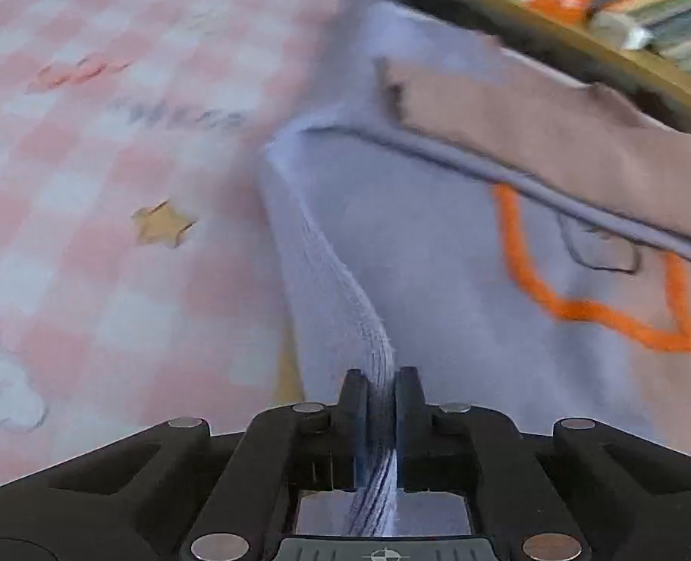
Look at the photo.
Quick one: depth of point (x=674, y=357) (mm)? 263 millimetres.
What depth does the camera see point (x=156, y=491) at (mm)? 73 millimetres.
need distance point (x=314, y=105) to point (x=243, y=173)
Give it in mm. 66 millimetres.
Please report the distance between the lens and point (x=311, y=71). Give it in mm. 341 millimetres.
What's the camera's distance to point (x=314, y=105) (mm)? 302 millimetres.
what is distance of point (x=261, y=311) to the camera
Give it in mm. 220 millimetres.
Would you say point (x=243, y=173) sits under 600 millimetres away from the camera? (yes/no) Yes.
